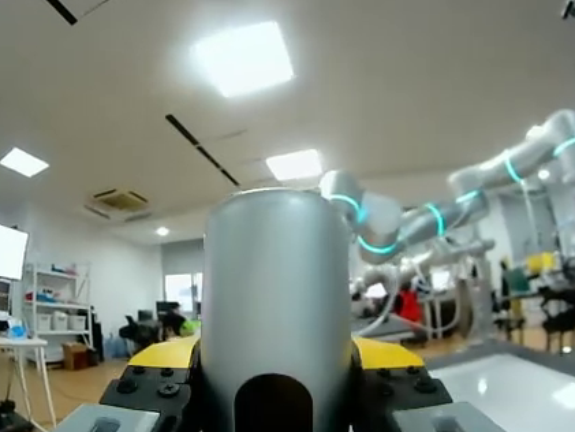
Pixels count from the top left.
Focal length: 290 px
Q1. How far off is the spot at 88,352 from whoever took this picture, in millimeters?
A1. 3280 millimeters

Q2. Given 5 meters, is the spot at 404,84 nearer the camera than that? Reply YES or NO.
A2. YES

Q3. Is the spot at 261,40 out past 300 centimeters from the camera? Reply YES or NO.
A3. NO

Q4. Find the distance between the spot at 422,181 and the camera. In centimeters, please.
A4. 415.7 centimeters

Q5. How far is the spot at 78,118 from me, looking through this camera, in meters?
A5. 2.094 meters

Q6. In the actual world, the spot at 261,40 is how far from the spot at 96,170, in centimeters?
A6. 263.4 centimeters

